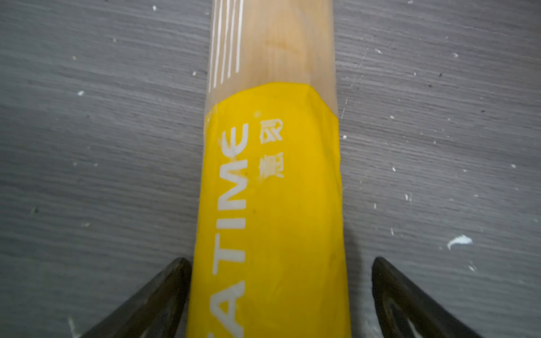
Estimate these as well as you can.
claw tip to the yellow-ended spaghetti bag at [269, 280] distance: 3.6 centimeters
